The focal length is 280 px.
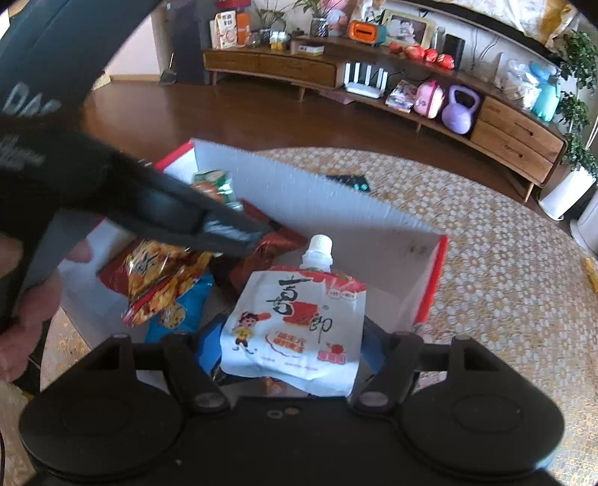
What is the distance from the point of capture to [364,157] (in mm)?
439

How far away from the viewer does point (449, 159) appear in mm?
1313

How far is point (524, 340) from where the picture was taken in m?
0.240

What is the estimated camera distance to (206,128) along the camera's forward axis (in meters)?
1.481

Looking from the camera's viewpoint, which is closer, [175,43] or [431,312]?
[431,312]

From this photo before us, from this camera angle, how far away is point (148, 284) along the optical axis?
196 mm

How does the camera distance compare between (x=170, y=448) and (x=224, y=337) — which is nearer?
(x=170, y=448)

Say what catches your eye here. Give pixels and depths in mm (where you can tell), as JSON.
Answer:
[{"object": "dark red foil pack", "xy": [268, 243]}, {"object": "blue cookie packet", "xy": [179, 310], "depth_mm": 226}, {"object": "cartoon kid", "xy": [243, 331], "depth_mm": 120}, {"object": "red-and-gold crinkly snack bag", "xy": [156, 277], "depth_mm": 199}]

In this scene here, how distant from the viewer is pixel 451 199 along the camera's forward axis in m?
0.383

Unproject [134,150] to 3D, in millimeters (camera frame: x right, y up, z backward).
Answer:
(-955, 625, -1391)

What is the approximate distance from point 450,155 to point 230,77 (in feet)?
5.934

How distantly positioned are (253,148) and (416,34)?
1213 mm

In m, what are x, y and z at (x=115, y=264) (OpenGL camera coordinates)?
(-0.174, -0.010, -0.232)

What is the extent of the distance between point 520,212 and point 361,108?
1.520 metres

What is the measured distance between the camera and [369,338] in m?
0.115

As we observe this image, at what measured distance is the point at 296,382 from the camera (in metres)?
0.115

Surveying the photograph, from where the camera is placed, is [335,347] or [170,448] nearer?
[170,448]

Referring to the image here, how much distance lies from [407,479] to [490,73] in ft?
6.148
